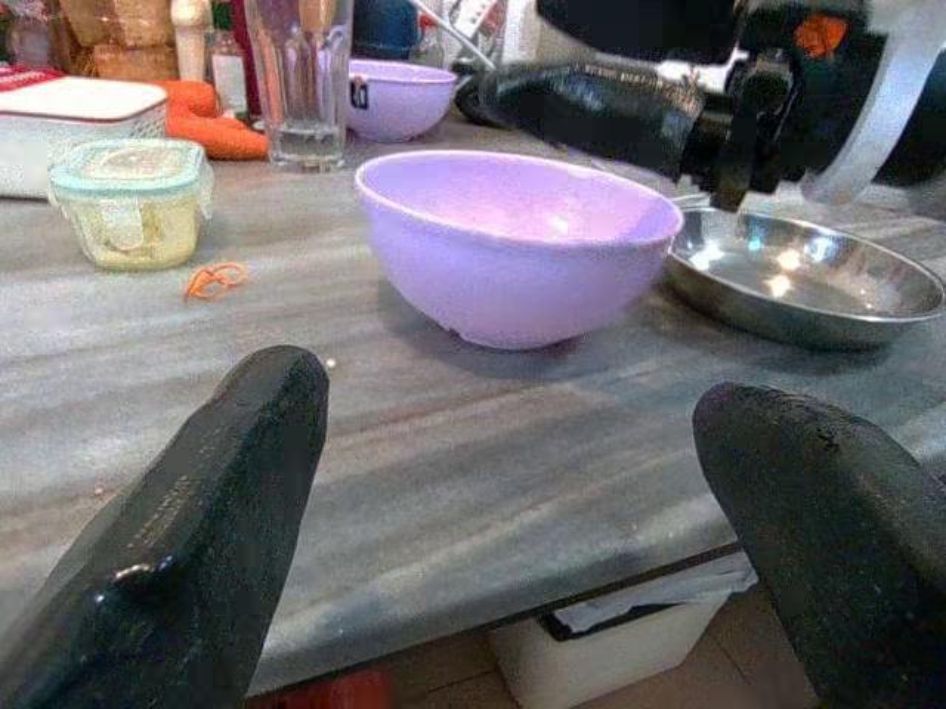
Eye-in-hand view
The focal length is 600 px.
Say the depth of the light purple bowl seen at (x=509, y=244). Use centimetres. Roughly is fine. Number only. 21
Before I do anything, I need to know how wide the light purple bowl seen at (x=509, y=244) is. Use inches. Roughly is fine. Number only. 5
